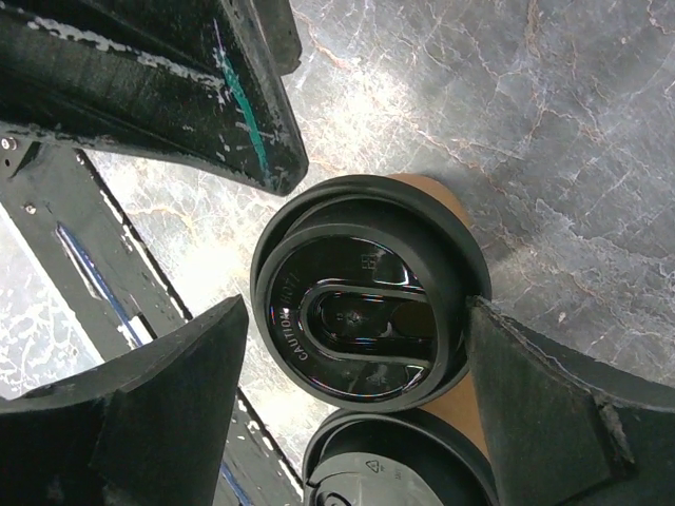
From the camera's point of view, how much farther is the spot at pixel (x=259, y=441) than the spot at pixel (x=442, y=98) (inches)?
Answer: 4.9 inches
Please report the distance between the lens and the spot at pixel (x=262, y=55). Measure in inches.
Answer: 3.7 inches
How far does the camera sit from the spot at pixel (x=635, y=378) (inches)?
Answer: 3.1 inches
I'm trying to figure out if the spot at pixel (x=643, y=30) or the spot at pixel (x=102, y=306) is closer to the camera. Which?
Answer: the spot at pixel (x=643, y=30)
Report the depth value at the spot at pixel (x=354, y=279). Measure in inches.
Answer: 5.9 inches
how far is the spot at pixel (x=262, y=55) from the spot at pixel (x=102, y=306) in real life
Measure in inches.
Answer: 14.0 inches
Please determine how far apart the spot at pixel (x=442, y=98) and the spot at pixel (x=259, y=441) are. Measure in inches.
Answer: 10.8 inches
